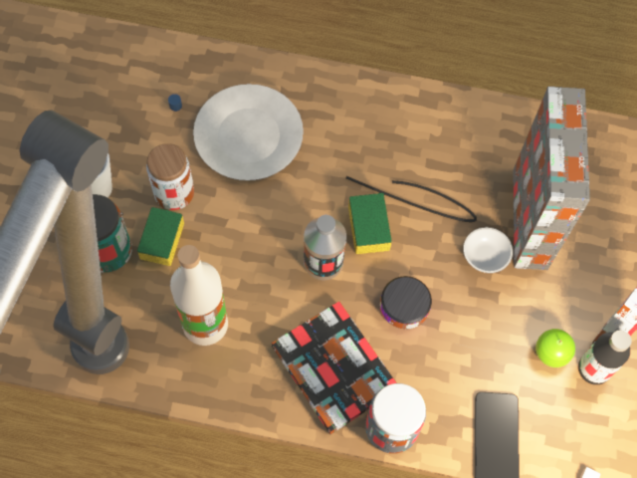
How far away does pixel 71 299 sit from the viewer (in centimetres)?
150.4

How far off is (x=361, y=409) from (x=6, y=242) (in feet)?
2.267

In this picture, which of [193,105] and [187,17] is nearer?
[193,105]

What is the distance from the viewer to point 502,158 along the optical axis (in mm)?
1885

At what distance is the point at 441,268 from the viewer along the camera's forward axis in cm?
179.7

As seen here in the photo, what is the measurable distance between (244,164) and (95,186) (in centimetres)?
26.8

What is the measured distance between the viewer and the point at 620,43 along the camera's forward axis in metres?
2.883

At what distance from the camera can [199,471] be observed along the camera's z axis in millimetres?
2391

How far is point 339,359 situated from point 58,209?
62.8 cm

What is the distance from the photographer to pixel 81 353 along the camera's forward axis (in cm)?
168.7

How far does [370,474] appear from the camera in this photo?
94.36 inches

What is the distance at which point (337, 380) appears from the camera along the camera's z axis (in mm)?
1693

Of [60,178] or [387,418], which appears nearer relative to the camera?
[60,178]

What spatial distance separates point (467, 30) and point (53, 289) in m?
1.563

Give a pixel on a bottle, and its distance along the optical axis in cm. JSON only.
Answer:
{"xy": [199, 298], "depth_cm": 155.1}

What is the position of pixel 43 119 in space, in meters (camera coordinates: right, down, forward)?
(-0.325, -0.141, 1.229)

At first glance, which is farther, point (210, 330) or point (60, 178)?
point (210, 330)

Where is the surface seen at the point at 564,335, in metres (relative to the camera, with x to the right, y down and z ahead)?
(0.401, 0.156, 1.696)
